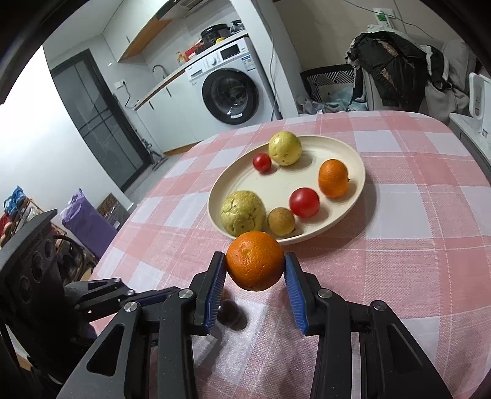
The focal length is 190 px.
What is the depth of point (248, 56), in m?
0.91
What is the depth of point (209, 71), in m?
1.06
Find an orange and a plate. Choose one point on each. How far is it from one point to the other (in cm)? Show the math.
Orange: at (254, 257), depth ≈ 10.7 cm
Plate: at (275, 186), depth ≈ 24.3 cm
Offset in the image plane ≈ 6.6 cm
Depth offset = 24.3 − 10.7 = 13.6 cm
Straight-line distance = √(offset in the image plane² + depth offset²) = √(6.6² + 13.6²) = 15.1 cm
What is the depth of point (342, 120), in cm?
32.0
